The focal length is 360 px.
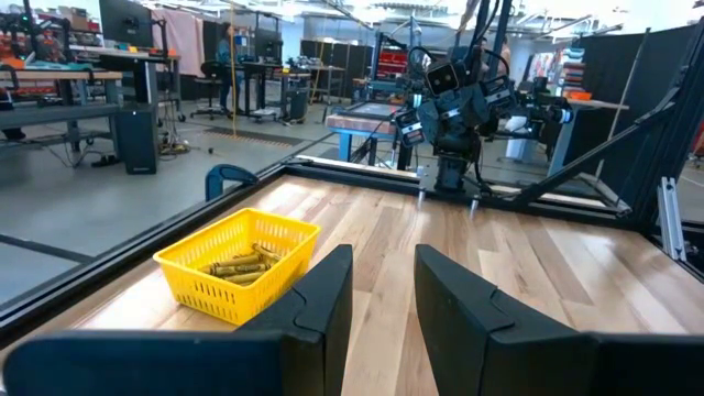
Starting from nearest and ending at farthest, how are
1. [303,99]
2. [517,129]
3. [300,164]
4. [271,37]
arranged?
[300,164], [517,129], [271,37], [303,99]

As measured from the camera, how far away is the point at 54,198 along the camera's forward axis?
8.622 ft

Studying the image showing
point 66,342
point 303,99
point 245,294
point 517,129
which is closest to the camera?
point 66,342

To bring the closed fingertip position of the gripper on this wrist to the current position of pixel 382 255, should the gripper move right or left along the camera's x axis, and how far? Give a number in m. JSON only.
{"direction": "right", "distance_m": 0.029}

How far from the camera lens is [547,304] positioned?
427 mm

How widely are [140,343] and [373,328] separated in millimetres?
348

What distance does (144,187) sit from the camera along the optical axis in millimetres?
3036

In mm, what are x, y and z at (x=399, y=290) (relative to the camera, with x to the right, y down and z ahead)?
(54, 108, 426)

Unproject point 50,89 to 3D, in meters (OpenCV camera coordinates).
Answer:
(-2.874, -1.052, 3.325)

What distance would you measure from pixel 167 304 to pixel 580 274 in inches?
20.89

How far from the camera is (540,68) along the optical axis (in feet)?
14.741

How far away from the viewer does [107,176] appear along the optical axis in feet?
10.445

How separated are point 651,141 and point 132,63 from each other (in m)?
4.586

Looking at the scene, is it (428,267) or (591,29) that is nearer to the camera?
(428,267)

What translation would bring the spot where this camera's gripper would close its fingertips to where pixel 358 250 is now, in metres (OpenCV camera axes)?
(-0.005, 0.052, 0.402)

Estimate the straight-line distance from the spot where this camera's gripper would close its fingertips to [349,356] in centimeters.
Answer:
24.5

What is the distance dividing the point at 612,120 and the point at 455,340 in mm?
4802

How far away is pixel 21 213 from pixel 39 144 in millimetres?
1298

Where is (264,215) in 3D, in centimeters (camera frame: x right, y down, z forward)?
(-11.6, 1.8, 45.9)

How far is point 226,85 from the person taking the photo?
5.362 m

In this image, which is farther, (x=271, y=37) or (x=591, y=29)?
(x=271, y=37)

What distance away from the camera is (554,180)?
693 mm

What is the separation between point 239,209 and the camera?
0.606m

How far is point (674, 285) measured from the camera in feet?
1.633

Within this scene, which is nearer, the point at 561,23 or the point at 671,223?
the point at 671,223

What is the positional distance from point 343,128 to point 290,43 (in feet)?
13.794

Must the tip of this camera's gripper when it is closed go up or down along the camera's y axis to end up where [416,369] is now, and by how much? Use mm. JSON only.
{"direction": "down", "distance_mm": 130}
